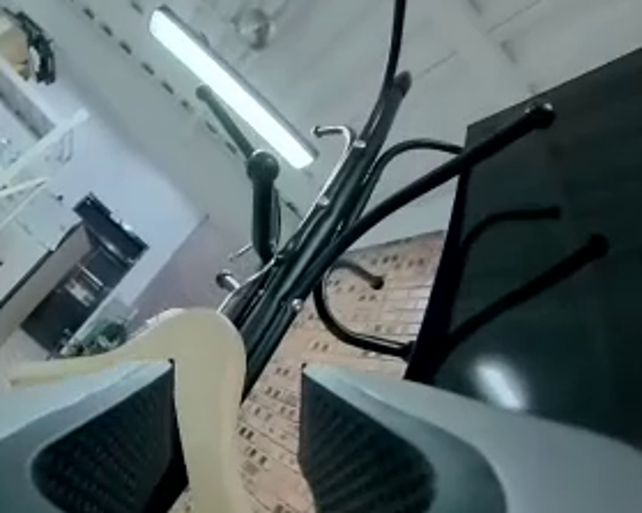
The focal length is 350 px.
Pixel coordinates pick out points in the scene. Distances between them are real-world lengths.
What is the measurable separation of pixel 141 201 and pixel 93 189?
0.568 metres

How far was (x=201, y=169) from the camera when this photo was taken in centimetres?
243.2

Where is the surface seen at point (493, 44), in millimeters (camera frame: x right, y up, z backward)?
(725, 801, -1206)

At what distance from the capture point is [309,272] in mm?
283

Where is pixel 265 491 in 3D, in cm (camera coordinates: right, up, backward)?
(-17.0, -89.1, -121.3)

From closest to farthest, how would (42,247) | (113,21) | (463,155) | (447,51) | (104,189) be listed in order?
(463,155)
(447,51)
(113,21)
(42,247)
(104,189)

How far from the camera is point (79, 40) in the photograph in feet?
6.134

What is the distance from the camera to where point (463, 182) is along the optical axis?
38.1cm

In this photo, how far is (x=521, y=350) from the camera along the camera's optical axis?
224mm

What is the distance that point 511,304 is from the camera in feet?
0.823

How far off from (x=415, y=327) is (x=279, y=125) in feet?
3.449

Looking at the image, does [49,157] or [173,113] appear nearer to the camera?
[49,157]

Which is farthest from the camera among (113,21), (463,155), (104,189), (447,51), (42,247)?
(104,189)

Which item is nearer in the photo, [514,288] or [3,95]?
[514,288]

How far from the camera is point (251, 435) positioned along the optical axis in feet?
4.918

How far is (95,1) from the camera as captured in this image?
5.688 feet

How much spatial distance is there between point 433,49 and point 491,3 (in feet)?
1.028

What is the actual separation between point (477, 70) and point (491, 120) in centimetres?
107.6

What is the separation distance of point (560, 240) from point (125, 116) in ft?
9.000

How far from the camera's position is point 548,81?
1.265 meters

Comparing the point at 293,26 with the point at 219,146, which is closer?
the point at 293,26

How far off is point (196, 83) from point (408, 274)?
181.7 centimetres

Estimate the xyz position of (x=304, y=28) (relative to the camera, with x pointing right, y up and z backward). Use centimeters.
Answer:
(-4.0, 113.1, -151.9)
